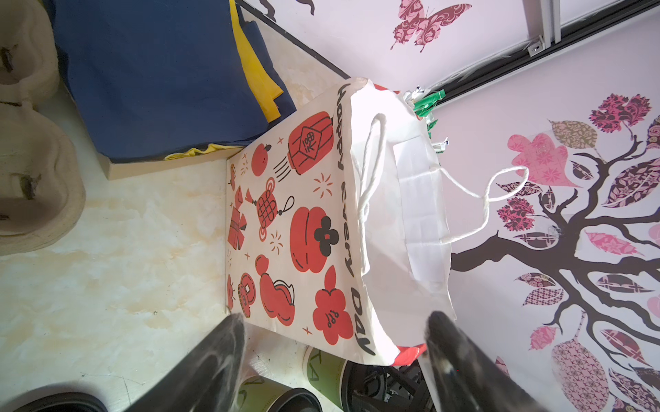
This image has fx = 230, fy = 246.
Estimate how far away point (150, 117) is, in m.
0.25
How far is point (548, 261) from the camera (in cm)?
57.7
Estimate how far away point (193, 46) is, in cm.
30.1
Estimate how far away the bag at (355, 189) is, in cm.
18.6
